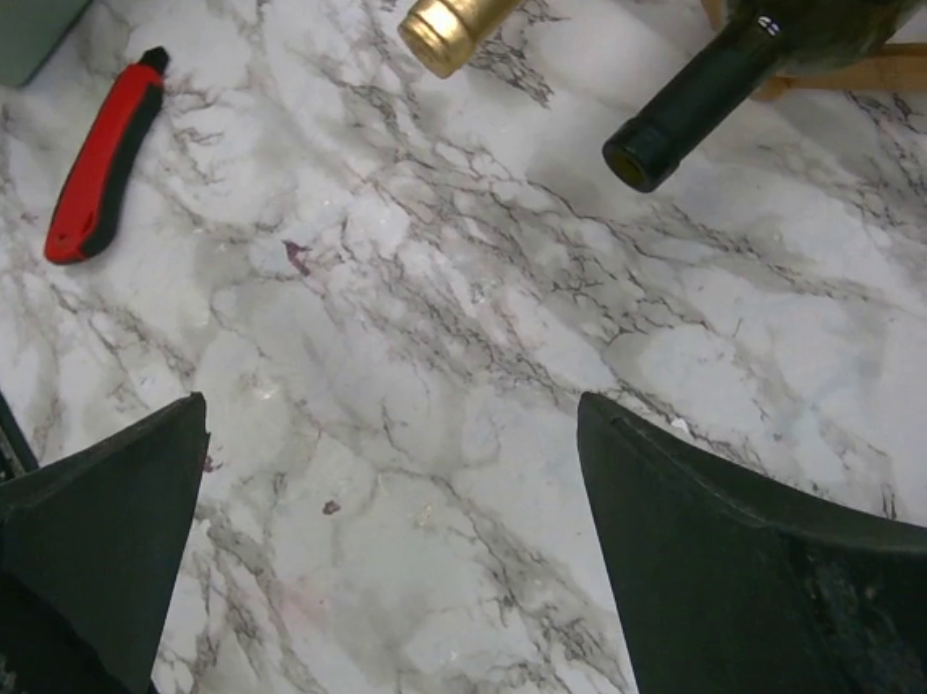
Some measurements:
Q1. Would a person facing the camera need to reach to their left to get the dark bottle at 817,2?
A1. yes

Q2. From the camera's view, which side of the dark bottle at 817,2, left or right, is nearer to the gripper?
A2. left

